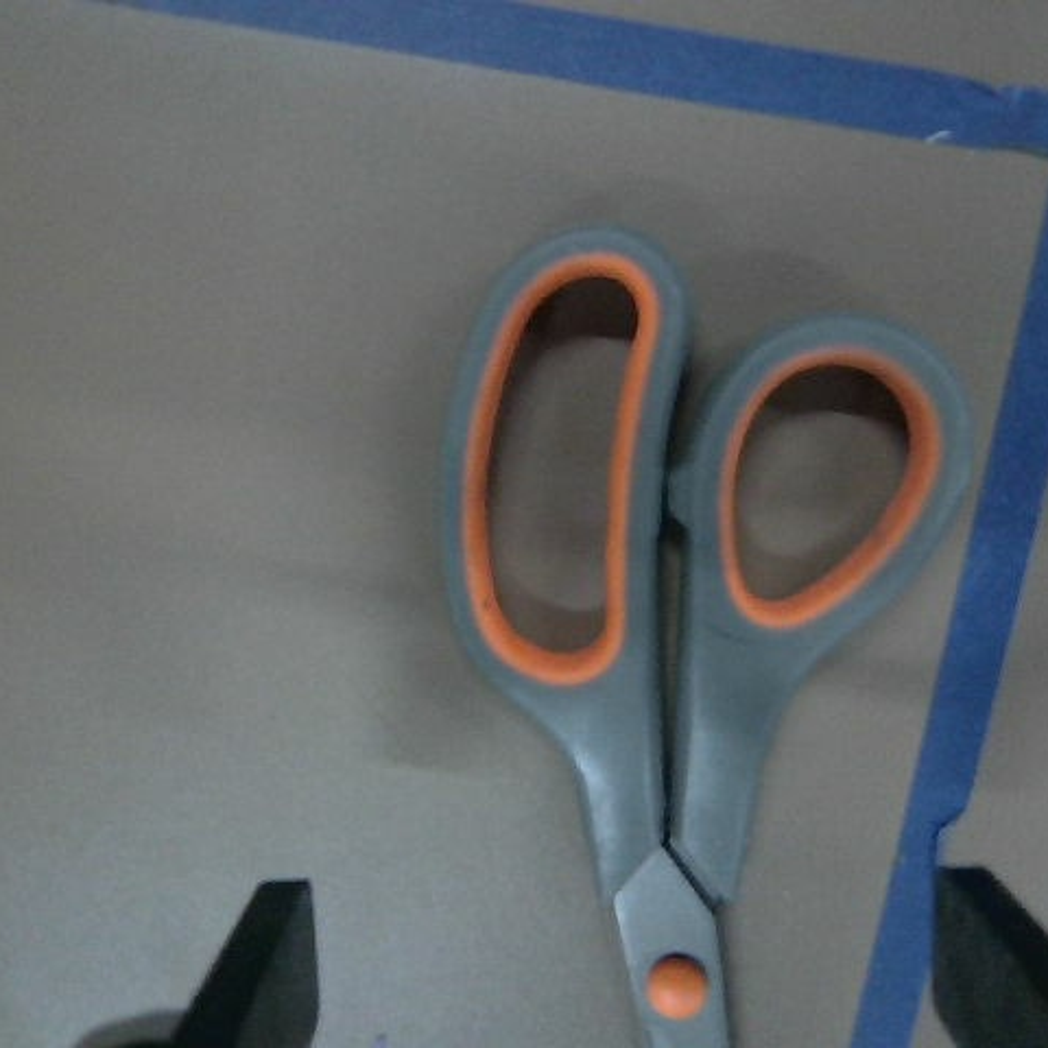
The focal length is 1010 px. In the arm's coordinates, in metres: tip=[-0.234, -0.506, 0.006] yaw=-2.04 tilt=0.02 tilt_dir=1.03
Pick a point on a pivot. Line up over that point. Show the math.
Pivot: at (677, 987)
Where the gripper would land: (616, 883)
Gap right in the picture ≈ 0.010 m
Gap up in the picture ≈ -0.020 m
Picture right, in the arm's axes = (cos(yaw), sin(yaw)) = (cos(-2.04), sin(-2.04)) = (-0.452, -0.892)
Picture up, in the arm's axes = (-sin(yaw), cos(yaw)) = (0.892, -0.452)
Move = gap right × picture right + gap up × picture up = 0.010 × (-0.452, -0.892) + (-0.020) × (0.892, -0.452) = (-0.022, 0.000) m
Target = tip + move = (-0.234, -0.506) + (-0.022, 0.000) = (-0.256, -0.506) m
Length of the move = √((-0.022)² + 0.000²) = 0.022 m
Lined up to begin with (within 0.02 m)? 0.022 ≥ 0.02, so no
